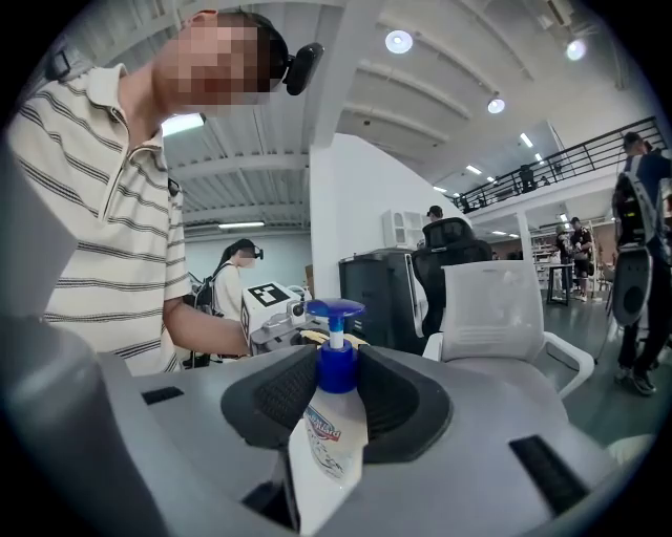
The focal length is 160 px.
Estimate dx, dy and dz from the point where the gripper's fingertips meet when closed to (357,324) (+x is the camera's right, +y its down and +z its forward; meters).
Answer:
(0.186, 0.442, 1.253)

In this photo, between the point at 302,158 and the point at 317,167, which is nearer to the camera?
the point at 317,167

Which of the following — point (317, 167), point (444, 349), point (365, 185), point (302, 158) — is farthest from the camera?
point (365, 185)

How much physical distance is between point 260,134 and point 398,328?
2.525 meters

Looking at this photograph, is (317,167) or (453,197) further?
(453,197)

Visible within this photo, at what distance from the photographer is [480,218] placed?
3.608 m

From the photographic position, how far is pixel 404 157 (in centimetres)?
512.6

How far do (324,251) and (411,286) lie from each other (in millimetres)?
857

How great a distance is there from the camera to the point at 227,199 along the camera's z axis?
287.9 cm

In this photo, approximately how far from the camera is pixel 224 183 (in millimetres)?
2273

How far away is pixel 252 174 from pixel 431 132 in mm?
5601

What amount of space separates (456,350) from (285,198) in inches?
146.95

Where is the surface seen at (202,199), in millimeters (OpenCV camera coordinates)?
(-2838, -1454, 2597)

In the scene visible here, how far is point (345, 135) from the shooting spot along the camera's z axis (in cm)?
260.9

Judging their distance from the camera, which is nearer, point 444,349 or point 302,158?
point 444,349

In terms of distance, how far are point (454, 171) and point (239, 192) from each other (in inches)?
259.17

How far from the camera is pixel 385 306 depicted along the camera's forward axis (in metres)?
1.169

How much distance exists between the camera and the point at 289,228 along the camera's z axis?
4.448 meters

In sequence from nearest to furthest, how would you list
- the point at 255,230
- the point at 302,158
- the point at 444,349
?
the point at 444,349
the point at 302,158
the point at 255,230

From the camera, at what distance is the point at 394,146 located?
4.723m

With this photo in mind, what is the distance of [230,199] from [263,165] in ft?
5.502

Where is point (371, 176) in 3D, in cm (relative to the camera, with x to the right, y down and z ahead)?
(61.8, -168.6, 264.2)

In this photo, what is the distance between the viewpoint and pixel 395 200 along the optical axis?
2.735m

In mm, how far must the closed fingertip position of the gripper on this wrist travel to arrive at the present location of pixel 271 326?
136

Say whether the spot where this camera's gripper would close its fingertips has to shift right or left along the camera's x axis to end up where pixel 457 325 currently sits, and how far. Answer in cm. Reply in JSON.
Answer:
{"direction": "right", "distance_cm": 53.6}

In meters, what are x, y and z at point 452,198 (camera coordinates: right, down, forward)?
(4.585, -2.810, 5.266)

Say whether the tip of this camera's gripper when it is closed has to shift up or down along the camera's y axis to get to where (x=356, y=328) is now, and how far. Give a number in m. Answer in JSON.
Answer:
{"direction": "down", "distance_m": 0.485}
